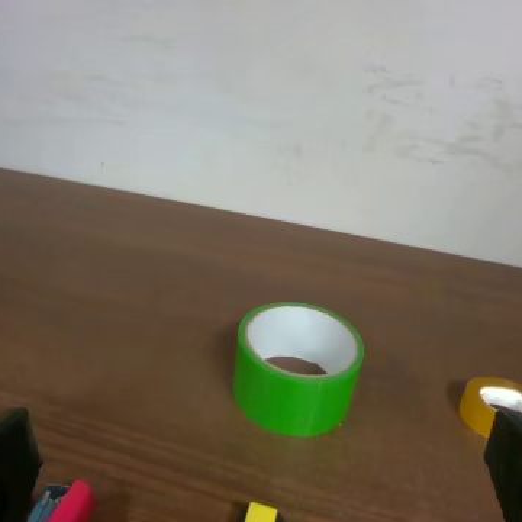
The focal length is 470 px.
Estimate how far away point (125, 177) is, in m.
0.658
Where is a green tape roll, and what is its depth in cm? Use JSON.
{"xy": [296, 403], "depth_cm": 30.5}
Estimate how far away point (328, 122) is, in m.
0.573
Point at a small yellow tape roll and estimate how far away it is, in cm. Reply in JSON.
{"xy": [490, 392], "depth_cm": 35.8}
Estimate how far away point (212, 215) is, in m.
0.631
